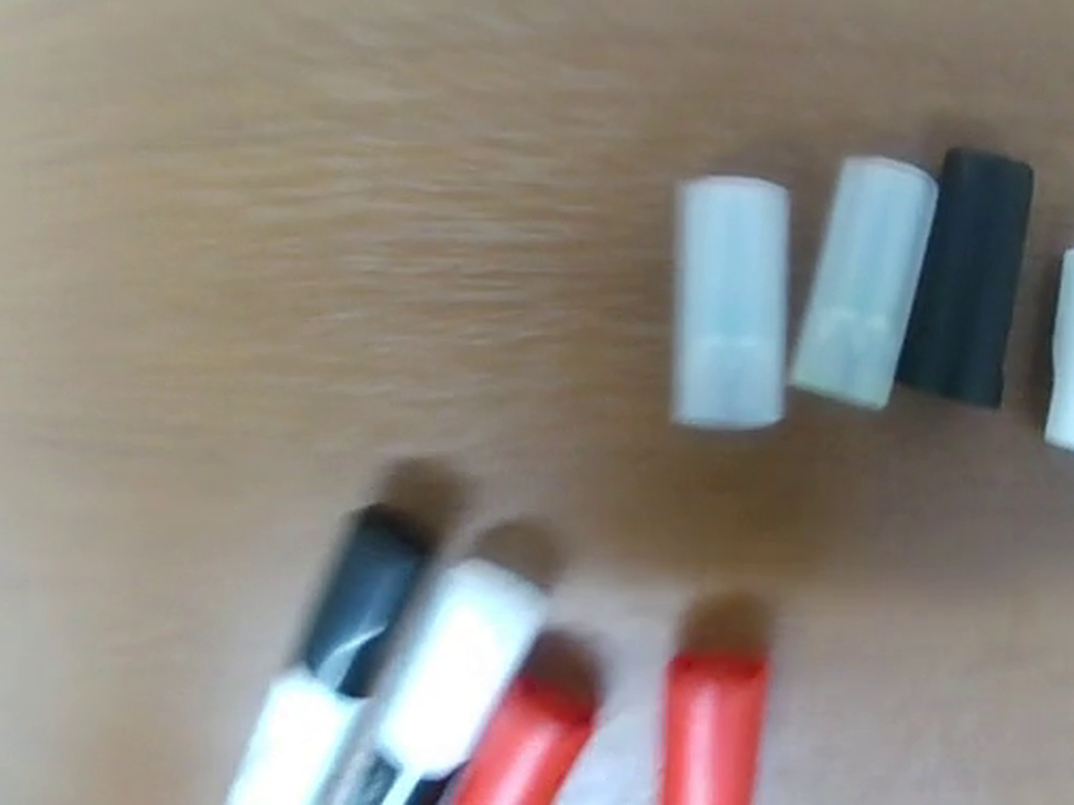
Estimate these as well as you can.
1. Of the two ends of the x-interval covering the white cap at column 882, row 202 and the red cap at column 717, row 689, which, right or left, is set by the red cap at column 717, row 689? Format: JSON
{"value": "left"}
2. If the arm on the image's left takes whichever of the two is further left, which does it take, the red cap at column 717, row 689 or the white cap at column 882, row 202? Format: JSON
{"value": "the red cap"}
